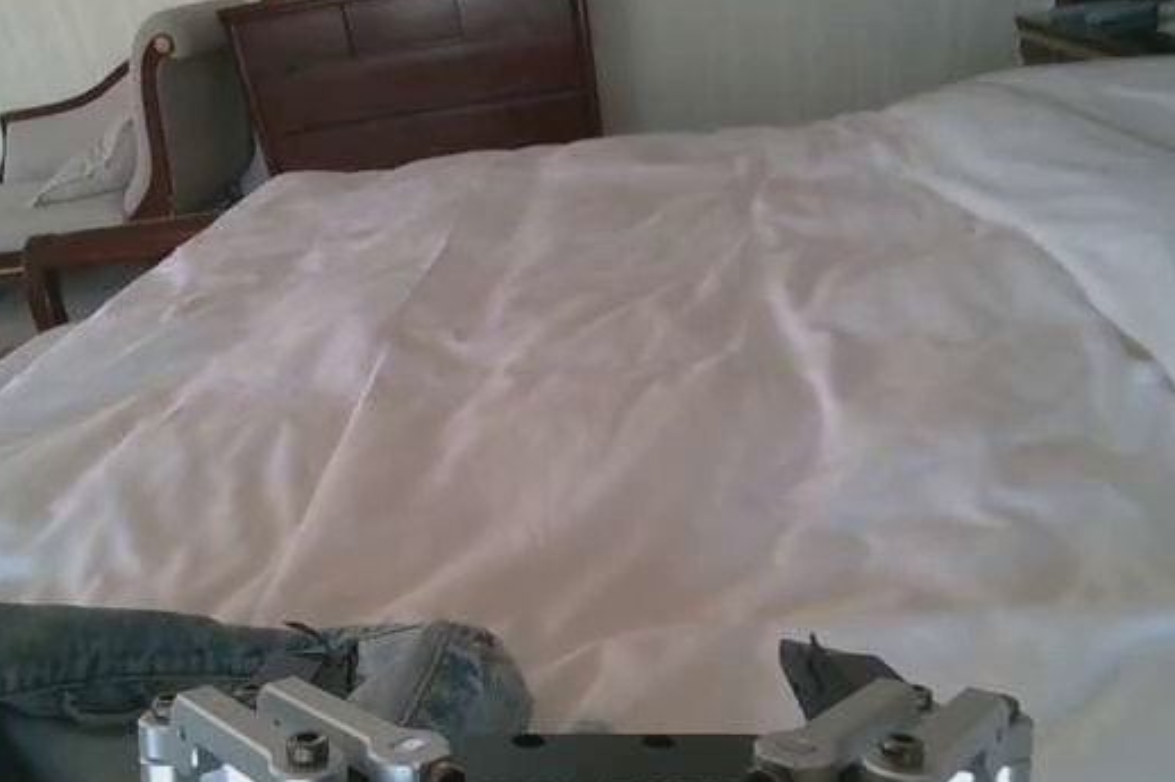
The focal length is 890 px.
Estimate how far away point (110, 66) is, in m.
3.354
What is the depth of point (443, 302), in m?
0.927
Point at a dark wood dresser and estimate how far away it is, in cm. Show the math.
Position in the image: (457, 55)
Edges: (246, 86), (588, 37)
Size in pixels = sqrt((588 - 246)**2 + (86 - 37)**2) = 345 px
Real size ~ 112.5 cm
Depth = focal length * real size / size in pixels = 890 * 112.5 / 345 = 290.2 cm
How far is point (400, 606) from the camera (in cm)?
53.4
